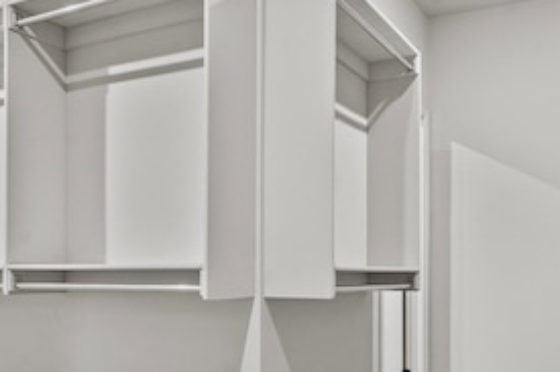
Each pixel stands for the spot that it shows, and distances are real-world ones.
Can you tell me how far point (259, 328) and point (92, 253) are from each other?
34.6 inches

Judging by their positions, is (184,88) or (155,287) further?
(184,88)

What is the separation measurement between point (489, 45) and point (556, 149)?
2.64 ft

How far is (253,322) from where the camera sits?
228 centimetres

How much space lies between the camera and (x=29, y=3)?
8.73ft

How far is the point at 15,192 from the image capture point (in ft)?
8.49

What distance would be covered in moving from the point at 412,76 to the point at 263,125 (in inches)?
33.9

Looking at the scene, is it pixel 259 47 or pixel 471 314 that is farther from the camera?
pixel 471 314

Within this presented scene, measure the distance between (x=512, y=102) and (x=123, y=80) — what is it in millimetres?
2374

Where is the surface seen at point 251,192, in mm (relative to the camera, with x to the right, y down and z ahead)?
(-100, 34, 2319)

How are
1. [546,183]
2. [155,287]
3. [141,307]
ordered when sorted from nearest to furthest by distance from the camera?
[155,287] → [141,307] → [546,183]

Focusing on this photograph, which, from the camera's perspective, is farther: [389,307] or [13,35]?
[389,307]

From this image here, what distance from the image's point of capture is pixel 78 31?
288 centimetres

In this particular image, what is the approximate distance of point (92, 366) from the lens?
2.66 metres

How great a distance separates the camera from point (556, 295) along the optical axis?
11.6 feet

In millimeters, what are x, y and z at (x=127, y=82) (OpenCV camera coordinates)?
(-625, -410, 2720)

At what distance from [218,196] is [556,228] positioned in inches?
92.2

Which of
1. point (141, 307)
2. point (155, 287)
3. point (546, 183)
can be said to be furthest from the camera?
point (546, 183)

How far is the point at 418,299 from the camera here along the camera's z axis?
3893 millimetres

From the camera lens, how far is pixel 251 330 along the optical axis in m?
2.28

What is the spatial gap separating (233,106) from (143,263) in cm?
69

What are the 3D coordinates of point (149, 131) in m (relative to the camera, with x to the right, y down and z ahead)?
(-0.53, -0.21, 2.65)

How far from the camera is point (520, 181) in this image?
374cm
